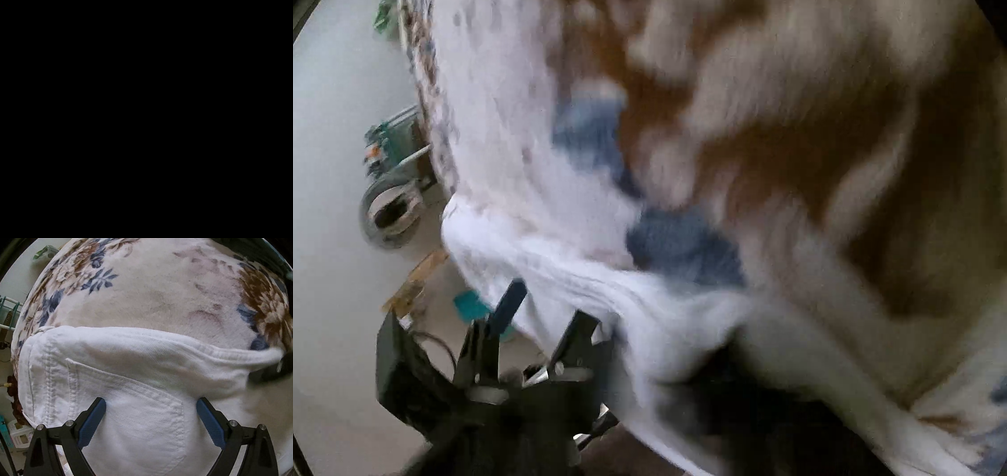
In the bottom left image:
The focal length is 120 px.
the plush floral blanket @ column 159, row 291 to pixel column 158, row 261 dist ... 69 mm.
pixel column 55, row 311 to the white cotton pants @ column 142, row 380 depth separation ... 63 mm.
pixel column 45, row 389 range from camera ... 125 mm.
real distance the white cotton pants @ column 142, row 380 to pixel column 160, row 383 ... 19 mm.
